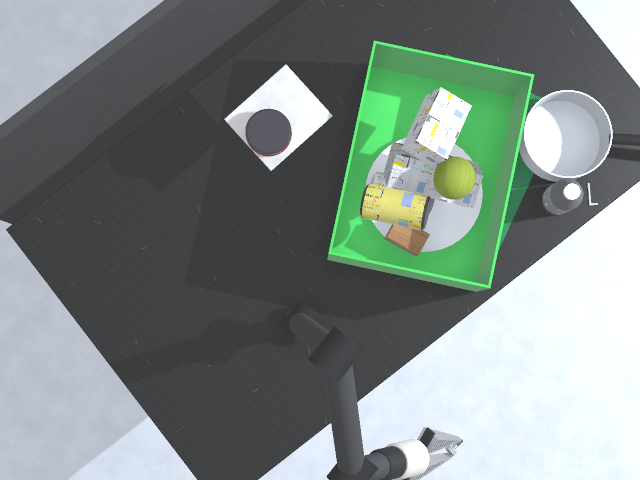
[request] How far away does the box at x=436, y=127 sit from the point where this was shot, in feet?
[reply] 8.2 ft
[request] How far back from the lens is the can at x=395, y=206, in feet?
[reply] 8.3 ft
[request] How much distance lies between the box at x=436, y=127 and the pot at x=568, y=136, point to point, in feet?
[reply] 1.2 ft
[request] In this image, is the pot at x=568, y=136 over 6.8 ft away from the camera? Return a boolean.
[reply] true
